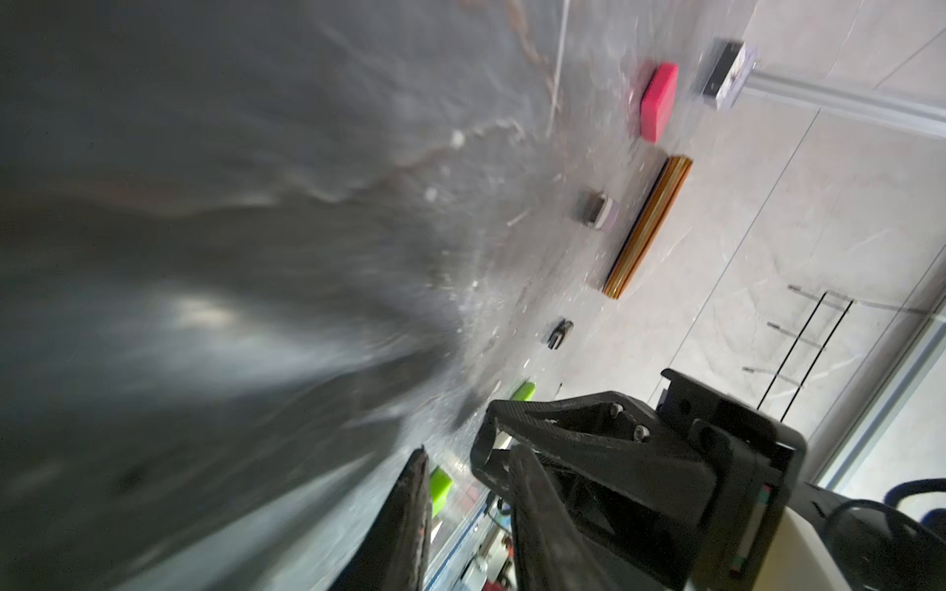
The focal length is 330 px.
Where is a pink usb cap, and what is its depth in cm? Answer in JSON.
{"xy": [658, 97], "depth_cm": 14.8}
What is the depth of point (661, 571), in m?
0.12
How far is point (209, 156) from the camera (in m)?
0.03
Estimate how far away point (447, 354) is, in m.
0.10
